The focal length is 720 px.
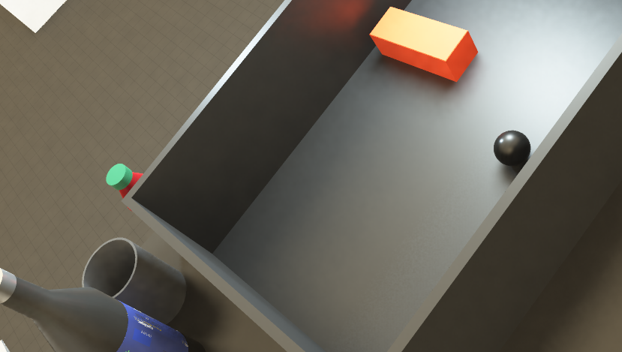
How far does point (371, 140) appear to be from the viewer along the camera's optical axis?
92.8cm

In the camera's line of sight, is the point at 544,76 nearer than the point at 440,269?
No

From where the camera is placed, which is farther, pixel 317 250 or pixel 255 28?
pixel 255 28

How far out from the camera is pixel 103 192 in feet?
7.13

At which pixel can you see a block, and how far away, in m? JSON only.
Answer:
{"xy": [425, 43], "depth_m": 0.904}

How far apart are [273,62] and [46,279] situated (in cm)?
147.8

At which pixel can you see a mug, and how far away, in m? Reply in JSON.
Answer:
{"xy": [145, 283], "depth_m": 0.891}

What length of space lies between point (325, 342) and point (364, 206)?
6.79 inches

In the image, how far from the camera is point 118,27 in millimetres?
2570

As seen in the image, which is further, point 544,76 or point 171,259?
point 171,259

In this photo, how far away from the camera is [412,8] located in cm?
100.6

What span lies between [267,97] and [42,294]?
0.36 metres

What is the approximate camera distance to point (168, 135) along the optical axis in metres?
2.16

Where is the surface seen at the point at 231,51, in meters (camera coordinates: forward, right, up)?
(2.209, -0.244, 0.381)

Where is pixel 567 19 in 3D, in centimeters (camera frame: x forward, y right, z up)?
(87.5, 31.1, 18.9)

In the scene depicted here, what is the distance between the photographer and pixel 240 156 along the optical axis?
923 millimetres

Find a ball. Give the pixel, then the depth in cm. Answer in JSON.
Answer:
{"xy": [512, 148], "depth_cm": 78.5}

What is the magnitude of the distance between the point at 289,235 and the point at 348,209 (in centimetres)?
8.4

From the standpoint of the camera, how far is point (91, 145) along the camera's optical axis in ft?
7.59

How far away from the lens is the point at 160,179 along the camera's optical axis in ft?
2.80
